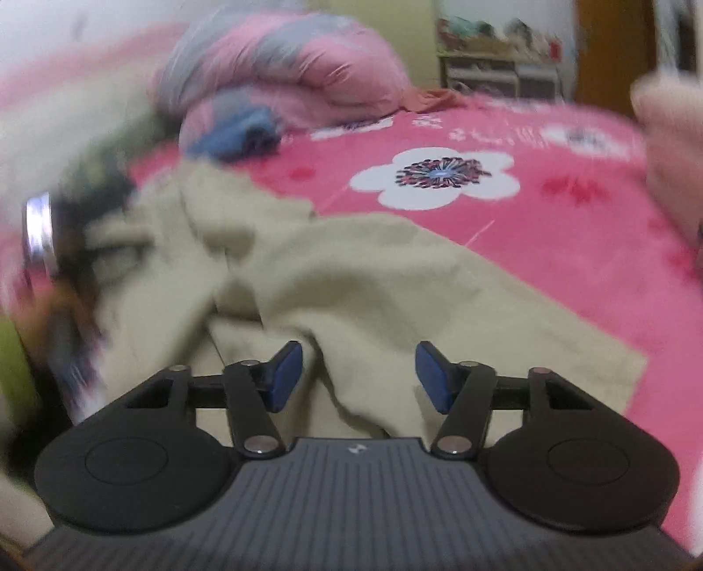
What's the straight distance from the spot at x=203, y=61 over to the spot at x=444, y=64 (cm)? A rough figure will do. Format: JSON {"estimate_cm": 171}
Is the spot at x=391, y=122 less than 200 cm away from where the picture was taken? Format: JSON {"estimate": true}
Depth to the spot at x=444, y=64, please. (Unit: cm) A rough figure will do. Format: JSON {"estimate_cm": 185}
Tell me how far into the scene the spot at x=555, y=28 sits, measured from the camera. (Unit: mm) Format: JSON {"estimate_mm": 1523}
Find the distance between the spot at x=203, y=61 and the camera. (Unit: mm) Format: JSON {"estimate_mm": 769}
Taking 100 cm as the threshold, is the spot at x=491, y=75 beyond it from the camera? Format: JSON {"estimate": true}
